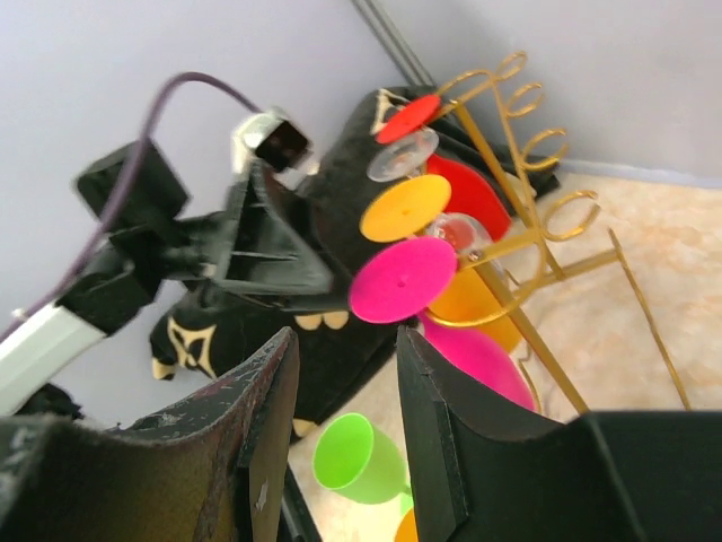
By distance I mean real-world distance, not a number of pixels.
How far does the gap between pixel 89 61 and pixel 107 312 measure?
0.496 metres

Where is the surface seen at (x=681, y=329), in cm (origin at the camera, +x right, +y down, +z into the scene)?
(35.8, 6.1, 48.7)

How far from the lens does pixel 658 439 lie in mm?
33

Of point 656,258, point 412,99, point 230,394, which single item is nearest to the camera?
point 230,394

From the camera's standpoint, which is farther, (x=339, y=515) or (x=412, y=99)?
(x=412, y=99)

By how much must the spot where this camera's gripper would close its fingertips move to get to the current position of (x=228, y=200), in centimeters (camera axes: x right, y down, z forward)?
(-9.6, -7.6, 18.2)

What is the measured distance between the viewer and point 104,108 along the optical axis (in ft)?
2.269

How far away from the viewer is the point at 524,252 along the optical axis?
2.349 ft

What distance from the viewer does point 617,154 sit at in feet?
2.219

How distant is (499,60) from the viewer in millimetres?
703

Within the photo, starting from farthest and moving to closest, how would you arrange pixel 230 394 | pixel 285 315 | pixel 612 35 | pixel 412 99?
1. pixel 412 99
2. pixel 285 315
3. pixel 612 35
4. pixel 230 394

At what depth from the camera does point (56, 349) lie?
40.2cm

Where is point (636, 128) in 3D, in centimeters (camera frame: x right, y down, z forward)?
(38.4, -20.4, 60.8)

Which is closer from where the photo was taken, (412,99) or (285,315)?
(285,315)

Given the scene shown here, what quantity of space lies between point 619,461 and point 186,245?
0.365m

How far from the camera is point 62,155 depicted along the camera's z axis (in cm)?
68.7

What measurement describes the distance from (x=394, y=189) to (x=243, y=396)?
0.985ft

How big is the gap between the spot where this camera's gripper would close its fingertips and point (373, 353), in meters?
0.606

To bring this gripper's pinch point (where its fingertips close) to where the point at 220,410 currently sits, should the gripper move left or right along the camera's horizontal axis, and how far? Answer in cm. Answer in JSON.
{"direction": "left", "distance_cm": 2.2}

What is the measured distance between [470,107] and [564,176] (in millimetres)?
230

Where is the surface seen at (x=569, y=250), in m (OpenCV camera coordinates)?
(0.313, -0.037, 0.661)

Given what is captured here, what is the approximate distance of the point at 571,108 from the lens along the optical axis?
672 mm

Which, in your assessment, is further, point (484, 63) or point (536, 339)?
point (484, 63)

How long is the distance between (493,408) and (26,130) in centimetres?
82.2

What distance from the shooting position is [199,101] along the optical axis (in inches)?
29.22

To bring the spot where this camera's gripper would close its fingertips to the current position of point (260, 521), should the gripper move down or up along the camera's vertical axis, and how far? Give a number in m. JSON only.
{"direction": "down", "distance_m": 0.027}

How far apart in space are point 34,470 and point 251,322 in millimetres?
696
